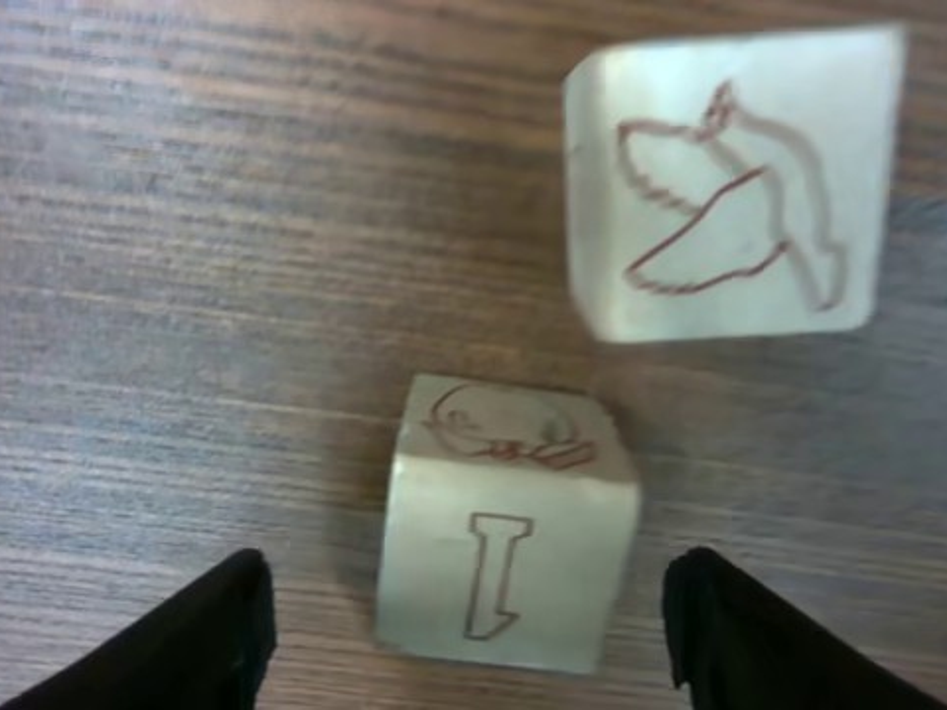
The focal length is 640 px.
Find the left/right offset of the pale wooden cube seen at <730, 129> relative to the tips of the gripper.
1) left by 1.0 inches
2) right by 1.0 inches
2) right by 1.0 inches

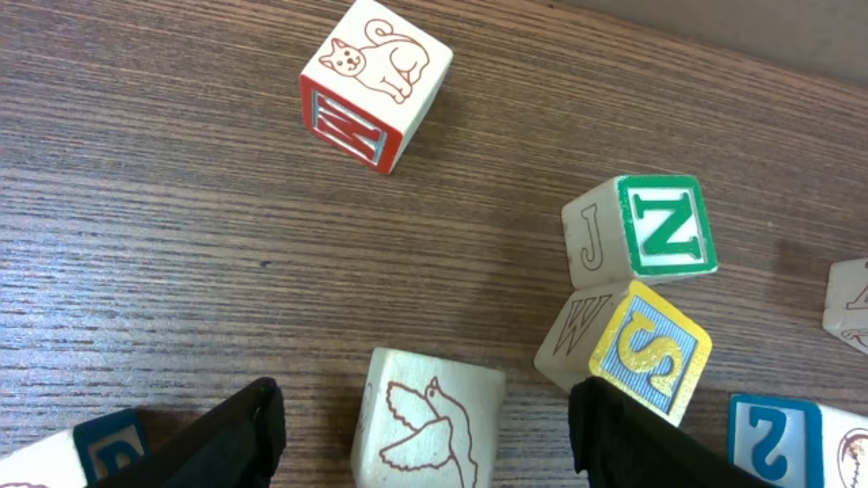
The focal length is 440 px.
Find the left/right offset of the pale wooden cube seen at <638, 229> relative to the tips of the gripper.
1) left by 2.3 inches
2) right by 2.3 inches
2) right by 2.3 inches

